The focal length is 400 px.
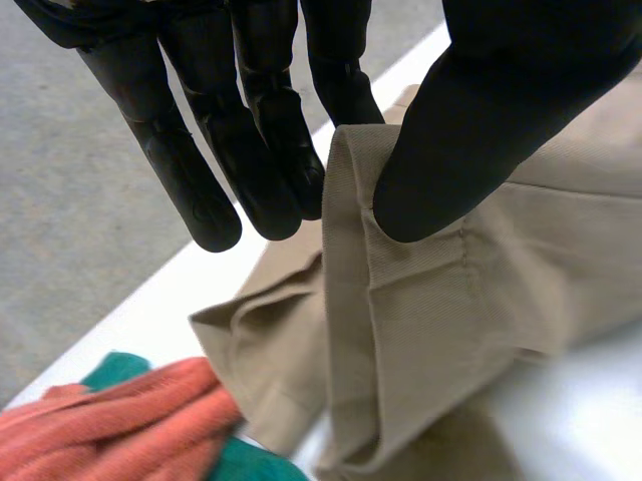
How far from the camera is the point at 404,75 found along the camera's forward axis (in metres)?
0.733

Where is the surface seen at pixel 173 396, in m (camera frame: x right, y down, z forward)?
(-0.106, 0.109, 0.280)

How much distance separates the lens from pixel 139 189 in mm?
663

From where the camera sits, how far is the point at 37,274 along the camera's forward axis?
620 mm

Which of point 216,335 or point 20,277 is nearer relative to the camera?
point 216,335

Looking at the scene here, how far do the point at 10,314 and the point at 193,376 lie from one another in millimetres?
502

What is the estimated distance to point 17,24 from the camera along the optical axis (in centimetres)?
54.3

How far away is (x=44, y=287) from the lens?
0.628 metres

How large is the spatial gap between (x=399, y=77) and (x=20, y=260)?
714mm

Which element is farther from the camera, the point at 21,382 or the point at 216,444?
the point at 21,382

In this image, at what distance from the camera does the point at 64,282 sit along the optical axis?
640 millimetres

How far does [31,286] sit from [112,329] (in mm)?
149

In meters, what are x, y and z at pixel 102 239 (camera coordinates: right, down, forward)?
(-0.365, -0.006, 0.653)

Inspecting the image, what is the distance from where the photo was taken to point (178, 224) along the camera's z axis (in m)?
0.705

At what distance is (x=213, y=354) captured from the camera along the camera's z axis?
1.003 ft

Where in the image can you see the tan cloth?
(451, 301)

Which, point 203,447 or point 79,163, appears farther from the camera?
point 79,163

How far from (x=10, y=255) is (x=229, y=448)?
1.776 feet
